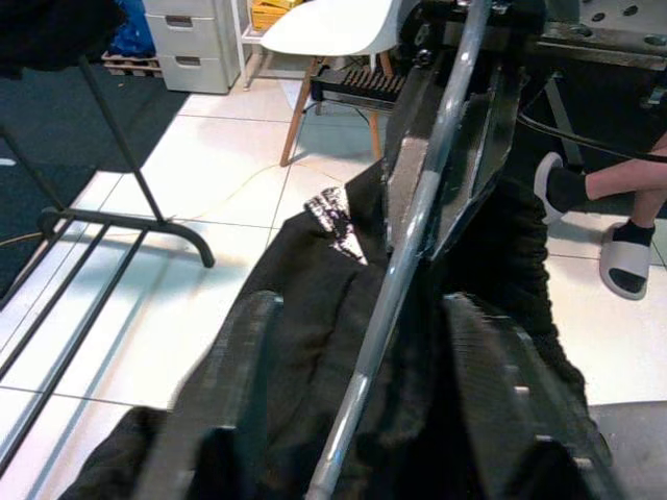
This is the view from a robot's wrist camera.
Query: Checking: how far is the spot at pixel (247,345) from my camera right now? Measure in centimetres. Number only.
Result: 7.9
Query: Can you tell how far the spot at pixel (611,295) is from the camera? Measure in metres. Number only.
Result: 1.105
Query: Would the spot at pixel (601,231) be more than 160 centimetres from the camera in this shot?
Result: No.
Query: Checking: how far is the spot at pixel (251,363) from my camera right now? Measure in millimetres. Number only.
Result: 75
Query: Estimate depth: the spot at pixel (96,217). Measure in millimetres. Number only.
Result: 1015
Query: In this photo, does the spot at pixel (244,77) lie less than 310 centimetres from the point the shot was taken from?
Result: Yes.
